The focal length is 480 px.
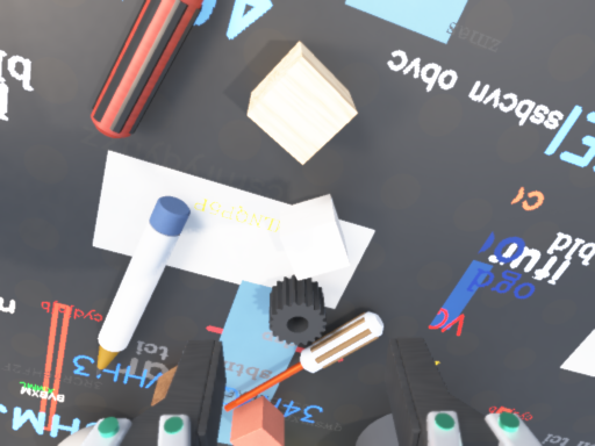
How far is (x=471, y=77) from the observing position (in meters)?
0.204

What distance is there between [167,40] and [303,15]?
54 millimetres

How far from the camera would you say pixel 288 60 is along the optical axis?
186mm

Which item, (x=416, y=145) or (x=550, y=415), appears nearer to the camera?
(x=416, y=145)

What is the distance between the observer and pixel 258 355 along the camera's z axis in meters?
0.288

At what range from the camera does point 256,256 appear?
0.250 metres

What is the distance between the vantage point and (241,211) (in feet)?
0.774

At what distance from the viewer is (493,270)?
0.848 feet

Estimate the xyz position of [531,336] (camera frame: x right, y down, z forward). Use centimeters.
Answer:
(13.9, 6.7, 28.5)

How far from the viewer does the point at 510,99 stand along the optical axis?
0.210m

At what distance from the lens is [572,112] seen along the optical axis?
0.700 ft

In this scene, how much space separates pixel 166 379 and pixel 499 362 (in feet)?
0.665

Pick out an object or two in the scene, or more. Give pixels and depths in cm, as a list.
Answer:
- block (313, 237): 21.4 cm
- gear (293, 304): 23.8 cm
- screwdriver (143, 64): 18.1 cm
- marker (142, 277): 23.5 cm

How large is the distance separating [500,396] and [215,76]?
0.266 metres

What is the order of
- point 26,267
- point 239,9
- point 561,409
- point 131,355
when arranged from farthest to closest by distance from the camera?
point 561,409
point 131,355
point 26,267
point 239,9

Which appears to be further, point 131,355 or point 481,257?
point 131,355

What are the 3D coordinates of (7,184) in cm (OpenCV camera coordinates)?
(-13.6, -1.8, 22.5)

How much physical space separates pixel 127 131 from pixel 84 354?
0.154 metres
